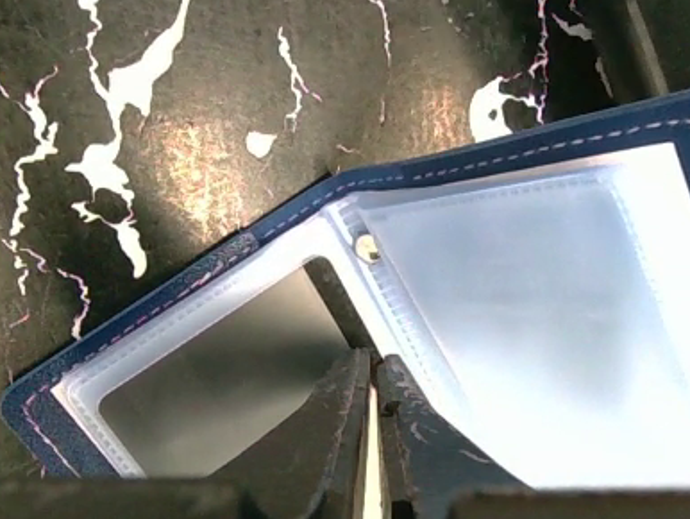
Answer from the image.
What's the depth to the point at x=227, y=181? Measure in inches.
about 5.6 in
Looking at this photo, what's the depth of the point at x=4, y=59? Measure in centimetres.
about 12.5 cm
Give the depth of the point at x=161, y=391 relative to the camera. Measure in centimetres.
about 14.2 cm
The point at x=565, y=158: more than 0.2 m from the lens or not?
no
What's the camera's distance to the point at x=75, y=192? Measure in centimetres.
about 13.3 cm
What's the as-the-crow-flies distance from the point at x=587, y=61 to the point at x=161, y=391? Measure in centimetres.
about 12.7 cm
